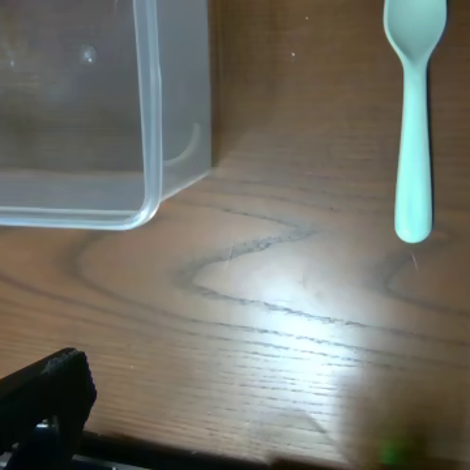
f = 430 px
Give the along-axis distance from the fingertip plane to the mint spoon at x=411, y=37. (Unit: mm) About 181 mm, forward only.
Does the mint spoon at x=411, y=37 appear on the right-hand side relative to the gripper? Yep
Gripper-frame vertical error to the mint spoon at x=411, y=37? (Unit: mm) Shift 73 mm up.
